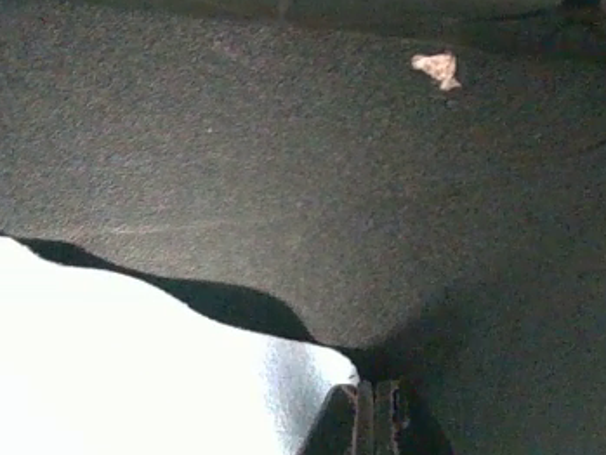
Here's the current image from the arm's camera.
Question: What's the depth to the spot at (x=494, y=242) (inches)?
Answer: 3.6

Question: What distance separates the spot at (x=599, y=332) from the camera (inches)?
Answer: 3.6

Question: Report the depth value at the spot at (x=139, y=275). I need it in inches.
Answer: 4.1

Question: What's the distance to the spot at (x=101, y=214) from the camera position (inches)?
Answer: 4.1

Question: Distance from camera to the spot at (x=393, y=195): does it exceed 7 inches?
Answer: no

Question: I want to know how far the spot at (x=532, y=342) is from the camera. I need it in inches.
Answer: 3.7

